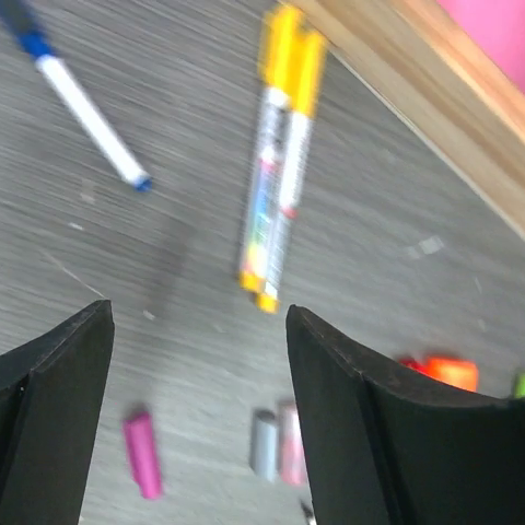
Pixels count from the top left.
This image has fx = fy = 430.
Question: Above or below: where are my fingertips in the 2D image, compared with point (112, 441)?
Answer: Above.

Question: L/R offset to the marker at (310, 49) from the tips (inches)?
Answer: Right by 2.1 in.

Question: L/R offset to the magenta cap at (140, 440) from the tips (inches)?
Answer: Left by 1.1 in.

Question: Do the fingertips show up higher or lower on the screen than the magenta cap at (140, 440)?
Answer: Higher.

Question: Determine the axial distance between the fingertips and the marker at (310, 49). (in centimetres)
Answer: 13.5 cm.

